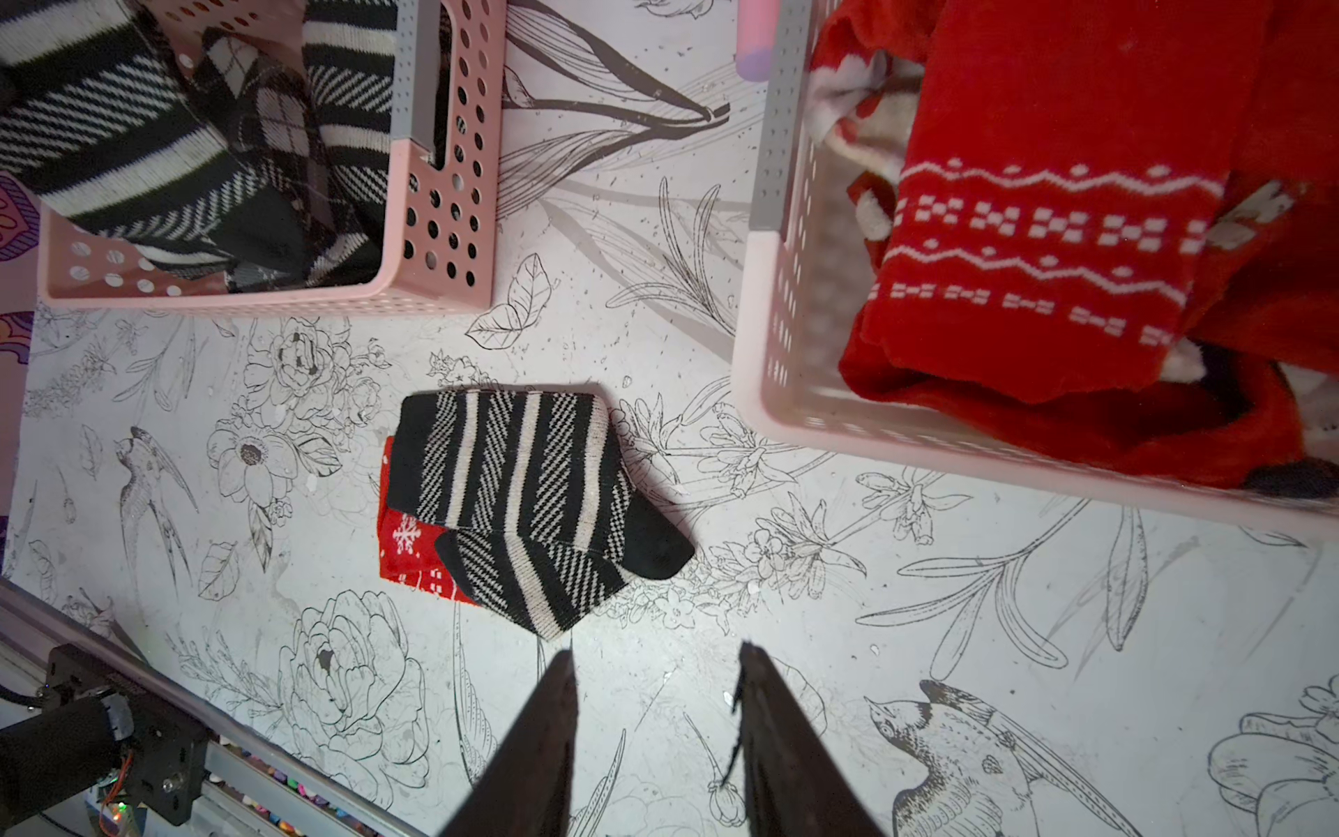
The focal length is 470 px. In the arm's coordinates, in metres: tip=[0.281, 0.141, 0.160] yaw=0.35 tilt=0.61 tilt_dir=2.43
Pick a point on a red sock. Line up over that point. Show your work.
Red sock: pixel (407, 544)
Where the gripper would land: (754, 536)
Error right in the picture ≈ -0.208 m
Error up in the picture ≈ -0.017 m
Picture right, in the arm's axes = (cos(yaw), sin(yaw)) = (cos(0.35), sin(0.35)) = (0.939, 0.343)
Picture up, in the arm's axes = (-sin(yaw), cos(yaw)) = (-0.343, 0.939)
Move = error right · picture right + error up · picture up = -0.208 · (0.939, 0.343) + (-0.017) · (-0.343, 0.939) = (-0.189, -0.087) m
Goal = tip + move = (0.281, 0.141) + (-0.189, -0.087) = (0.092, 0.054) m
Length of the move = √((-0.189)² + (-0.087)²) = 0.208 m
Already lined up (within 0.02 m)? 0.208 ≥ 0.02, so no
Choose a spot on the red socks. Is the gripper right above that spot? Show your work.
Red socks: pixel (1049, 238)
Where the gripper would land: (754, 536)
Error right in the picture ≈ 0.098 m
Error up in the picture ≈ 0.104 m
Picture right, in the arm's axes = (cos(yaw), sin(yaw)) = (cos(0.35), sin(0.35)) = (0.939, 0.343)
Picture up, in the arm's axes = (-sin(yaw), cos(yaw)) = (-0.343, 0.939)
Move = error right · picture right + error up · picture up = 0.098 · (0.939, 0.343) + 0.104 · (-0.343, 0.939) = (0.056, 0.131) m
Goal = tip + move = (0.281, 0.141) + (0.056, 0.131) = (0.337, 0.272) m
Length of the move = √(0.056² + 0.131²) = 0.142 m
Lined up (within 0.02 m)? 0.142 ≥ 0.02, so no
